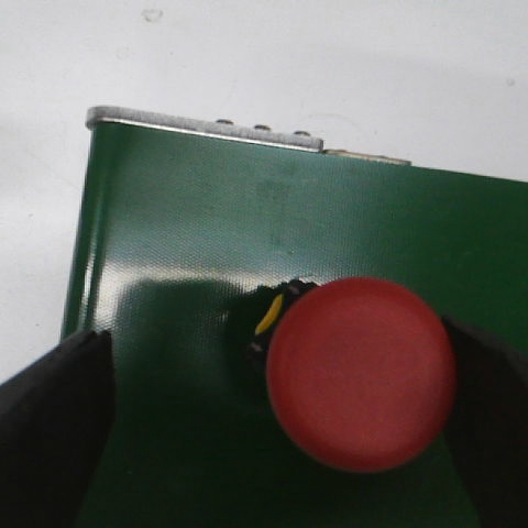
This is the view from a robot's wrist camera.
Input: Is the round red-capped push button more than 0.078 m wide, edge to edge? Return a boolean.
Output: False
Input: distance between the round red-capped push button at column 361, row 373 and the green conveyor belt at column 471, row 243 in m?
Output: 0.102
Input: What is the depth value of the round red-capped push button in m?
Output: 0.109
Input: Estimate the camera's range to the green conveyor belt. [m]
Output: 0.192
